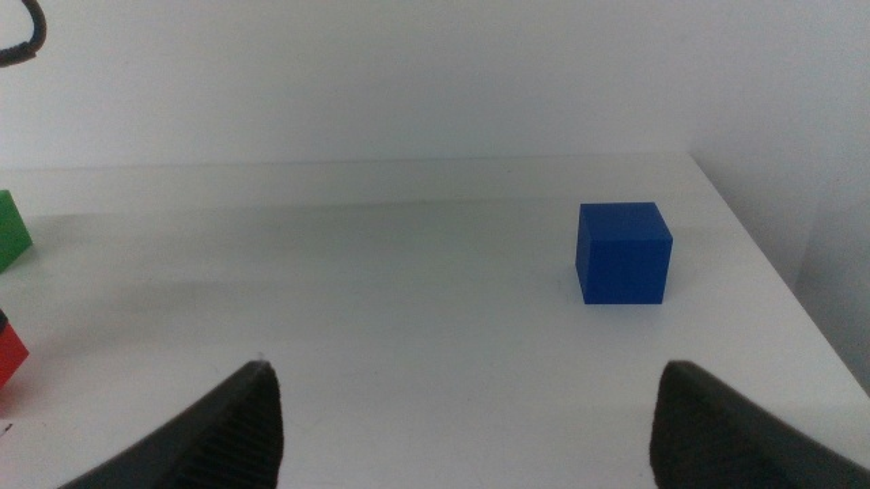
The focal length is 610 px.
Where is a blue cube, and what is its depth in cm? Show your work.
Position in the image: (624, 254)
Endpoints: (624, 203), (624, 303)
Size in pixels = 303 - 203 = 100 px
True size ≈ 7.0 cm
Depth = focal length × true size / size in pixels = 610 × 7.0 / 100 = 42.7 cm
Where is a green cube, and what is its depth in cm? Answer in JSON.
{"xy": [11, 227], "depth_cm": 50.0}
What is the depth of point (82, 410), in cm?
35.4
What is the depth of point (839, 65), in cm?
57.3
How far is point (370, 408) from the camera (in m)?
0.35
